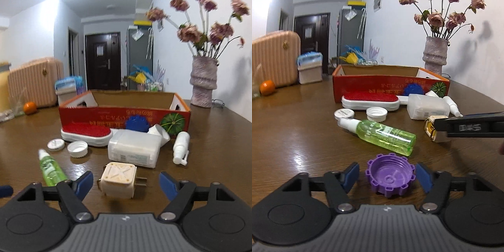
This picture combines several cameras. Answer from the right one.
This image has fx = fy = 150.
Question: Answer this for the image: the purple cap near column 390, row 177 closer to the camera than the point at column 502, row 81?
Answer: yes

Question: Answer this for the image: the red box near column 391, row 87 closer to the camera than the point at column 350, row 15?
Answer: yes

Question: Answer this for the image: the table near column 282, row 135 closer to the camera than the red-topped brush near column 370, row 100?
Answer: yes

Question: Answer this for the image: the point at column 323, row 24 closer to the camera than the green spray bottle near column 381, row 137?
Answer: no

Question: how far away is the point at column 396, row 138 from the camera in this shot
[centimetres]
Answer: About 19.0 cm from the camera.

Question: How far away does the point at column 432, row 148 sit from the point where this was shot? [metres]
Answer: Somewhere near 0.213 m.

